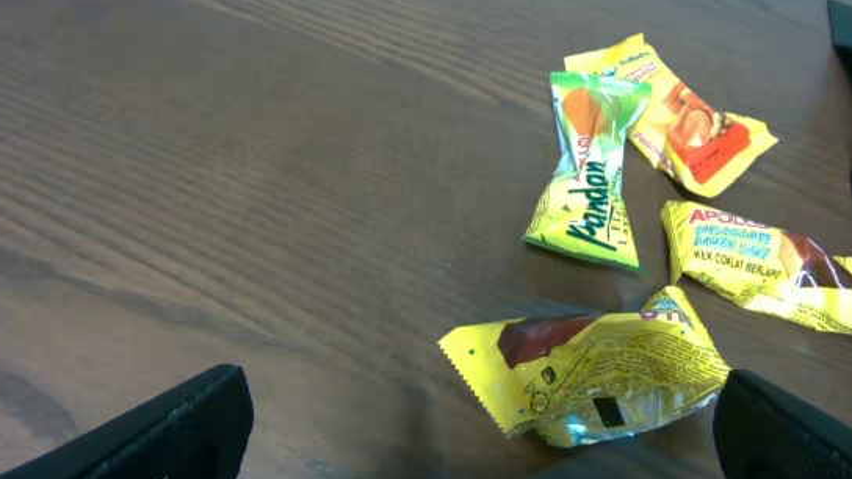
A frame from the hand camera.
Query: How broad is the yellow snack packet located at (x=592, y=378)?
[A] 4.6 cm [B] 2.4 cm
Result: [A]
